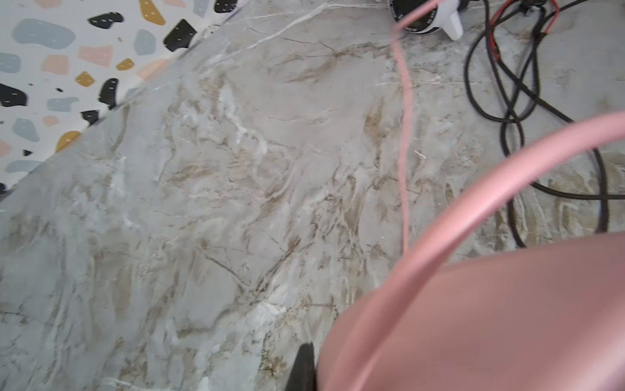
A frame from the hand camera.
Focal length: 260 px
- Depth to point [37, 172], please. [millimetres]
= 463
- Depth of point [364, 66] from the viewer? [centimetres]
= 38.6
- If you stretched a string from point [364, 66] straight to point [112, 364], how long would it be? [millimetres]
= 491
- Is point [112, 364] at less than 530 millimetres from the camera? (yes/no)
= Yes
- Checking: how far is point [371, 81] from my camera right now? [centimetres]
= 37.5
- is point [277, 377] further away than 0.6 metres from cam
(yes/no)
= No
